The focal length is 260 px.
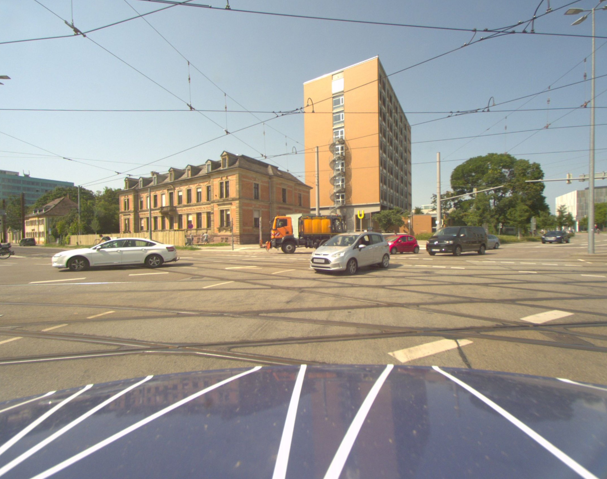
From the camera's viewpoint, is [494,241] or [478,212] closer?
[494,241]

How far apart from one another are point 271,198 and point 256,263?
93.7 ft

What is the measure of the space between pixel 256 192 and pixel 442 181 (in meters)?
25.2

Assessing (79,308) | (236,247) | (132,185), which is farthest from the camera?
(132,185)

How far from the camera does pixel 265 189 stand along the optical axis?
133 feet

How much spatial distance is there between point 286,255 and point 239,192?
19.6 metres

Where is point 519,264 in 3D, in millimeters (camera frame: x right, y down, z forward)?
(9930, 1130, 11770)

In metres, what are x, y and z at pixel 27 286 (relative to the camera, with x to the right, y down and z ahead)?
(-9.35, 1.59, 8.72)

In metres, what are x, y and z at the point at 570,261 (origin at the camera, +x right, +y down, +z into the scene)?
(12.95, 1.07, 12.39)

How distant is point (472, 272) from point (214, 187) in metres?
36.3

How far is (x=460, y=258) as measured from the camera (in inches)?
577

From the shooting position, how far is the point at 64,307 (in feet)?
19.9

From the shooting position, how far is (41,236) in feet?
219

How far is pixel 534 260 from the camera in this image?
1325 centimetres

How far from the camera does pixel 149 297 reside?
6856 millimetres

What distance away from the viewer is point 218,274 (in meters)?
10.4

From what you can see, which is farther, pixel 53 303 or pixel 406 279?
pixel 406 279

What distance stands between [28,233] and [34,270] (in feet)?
290

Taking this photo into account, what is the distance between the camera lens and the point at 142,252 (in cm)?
1177

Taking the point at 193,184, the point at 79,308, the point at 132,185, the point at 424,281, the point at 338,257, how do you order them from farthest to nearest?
the point at 132,185 > the point at 193,184 > the point at 338,257 > the point at 424,281 > the point at 79,308

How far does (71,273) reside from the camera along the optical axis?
11362 mm

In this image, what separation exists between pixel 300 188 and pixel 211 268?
38.8 meters

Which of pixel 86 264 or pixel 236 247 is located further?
pixel 236 247
